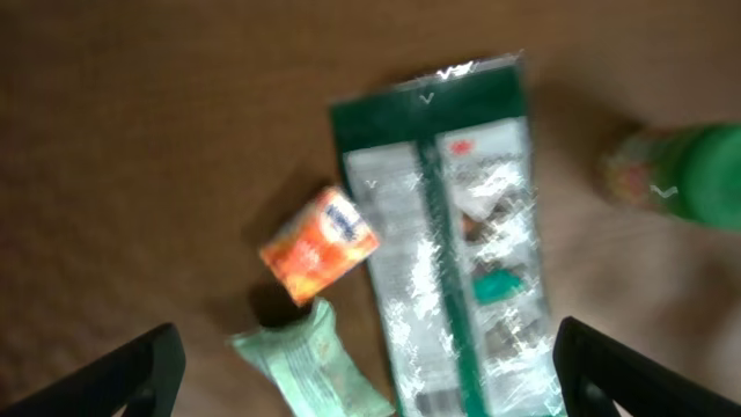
the orange packet distance (gripper tips) (cm): 16
the bottle lateral side vs the fingertips: right
remaining stroke from the fingertips to the bottle (cm): 15
